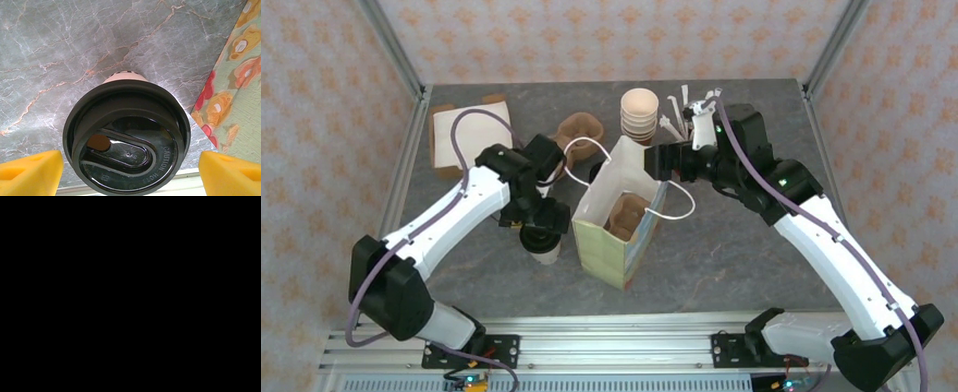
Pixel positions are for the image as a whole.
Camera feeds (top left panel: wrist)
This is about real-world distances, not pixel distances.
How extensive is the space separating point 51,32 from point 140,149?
171 millimetres

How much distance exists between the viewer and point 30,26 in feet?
0.606

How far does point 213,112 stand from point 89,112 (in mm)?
143

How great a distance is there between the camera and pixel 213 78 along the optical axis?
198 mm

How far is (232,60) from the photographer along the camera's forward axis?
0.176 m

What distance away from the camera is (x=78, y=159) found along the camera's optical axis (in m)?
0.093

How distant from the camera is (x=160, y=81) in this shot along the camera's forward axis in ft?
0.694

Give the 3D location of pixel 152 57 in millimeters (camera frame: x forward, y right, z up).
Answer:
(200, 30, 51)

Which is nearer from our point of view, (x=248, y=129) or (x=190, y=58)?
(x=248, y=129)

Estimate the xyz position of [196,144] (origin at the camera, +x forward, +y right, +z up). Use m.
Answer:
(0.248, 0.105, -0.071)

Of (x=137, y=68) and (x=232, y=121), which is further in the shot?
(x=137, y=68)

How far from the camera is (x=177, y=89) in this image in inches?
8.50

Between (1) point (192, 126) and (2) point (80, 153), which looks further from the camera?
(1) point (192, 126)

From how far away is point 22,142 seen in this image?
0.241 m

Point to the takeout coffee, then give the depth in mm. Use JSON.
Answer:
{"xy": [127, 143], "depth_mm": 98}

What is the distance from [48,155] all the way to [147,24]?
168 mm

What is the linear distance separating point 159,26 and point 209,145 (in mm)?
192

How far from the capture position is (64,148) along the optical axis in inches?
4.30
